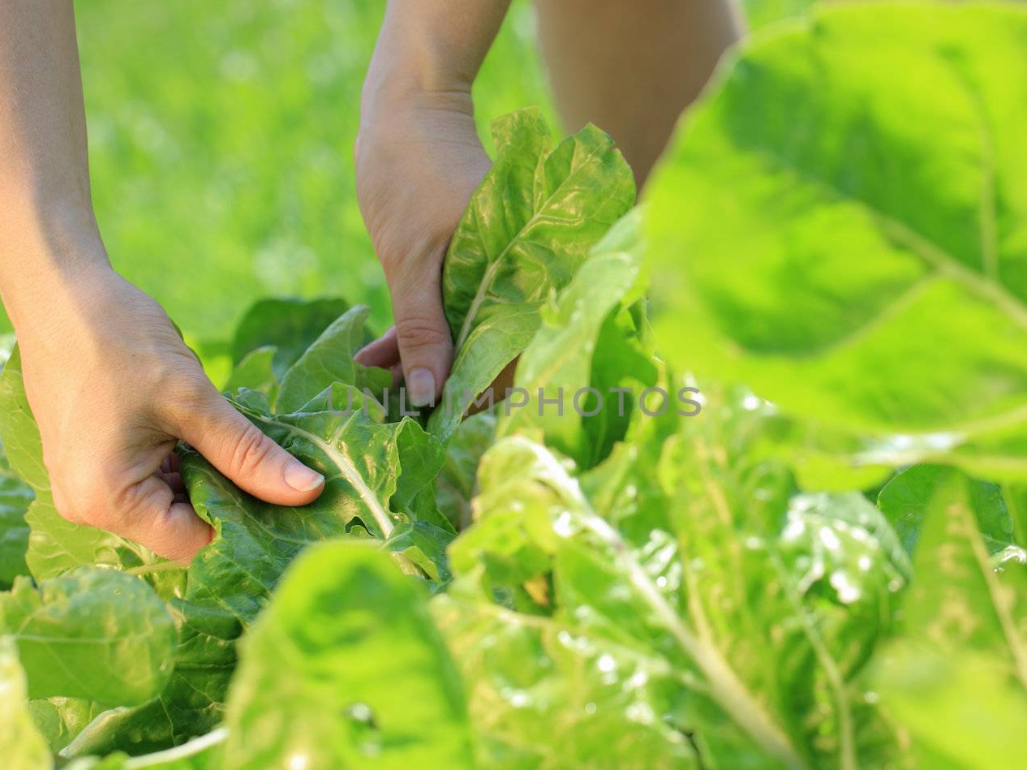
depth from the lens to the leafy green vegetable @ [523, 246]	963 millimeters
